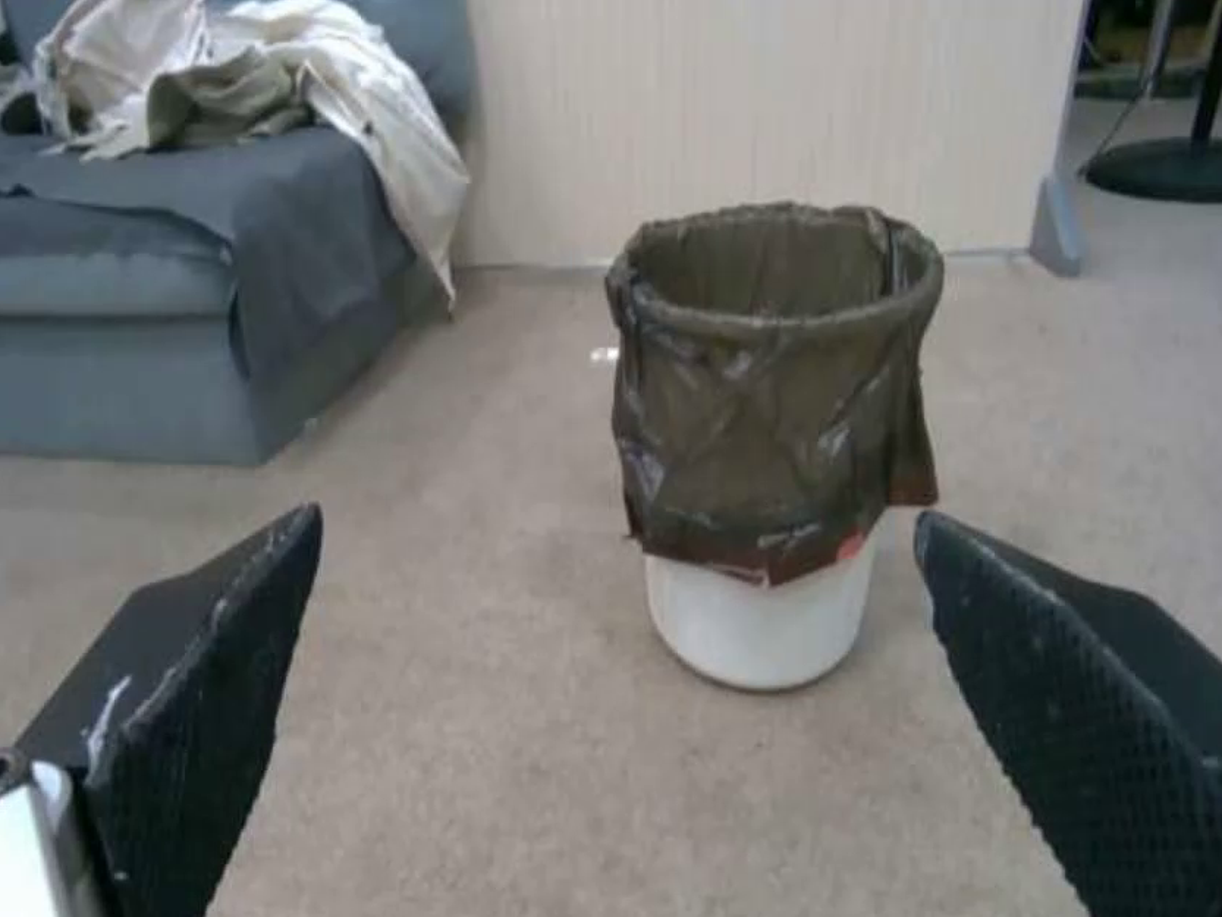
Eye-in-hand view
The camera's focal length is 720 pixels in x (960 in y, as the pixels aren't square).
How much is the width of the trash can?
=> 23.9 cm
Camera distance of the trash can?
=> 51.3 cm
